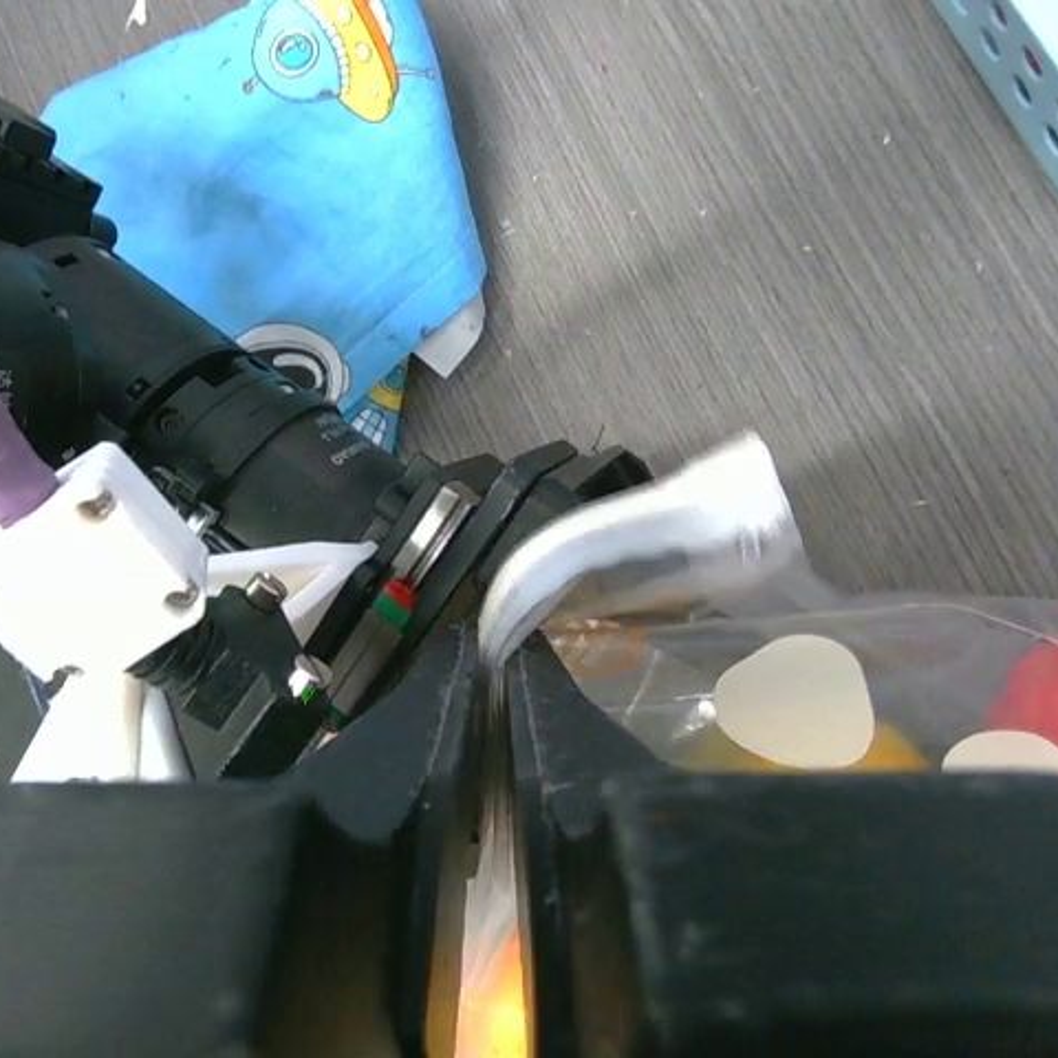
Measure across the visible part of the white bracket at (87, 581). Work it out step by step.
Real span ≈ 2.2 cm
Edge pixels: (28, 514), (150, 653)
Span in pixels = √((150 − 28)² + (653 − 514)²) = 185 px
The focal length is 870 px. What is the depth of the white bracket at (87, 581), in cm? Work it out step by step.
Distance = focal length × real span ÷ span in pixels = 870 × 2.2 ÷ 185 = 10.3 cm
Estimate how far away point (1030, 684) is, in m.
0.22
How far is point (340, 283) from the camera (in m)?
0.26
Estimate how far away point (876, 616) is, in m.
0.24
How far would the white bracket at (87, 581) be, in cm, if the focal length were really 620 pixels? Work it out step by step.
Distance = focal length × real span ÷ span in pixels = 620 × 2.2 ÷ 185 = 7.4 cm
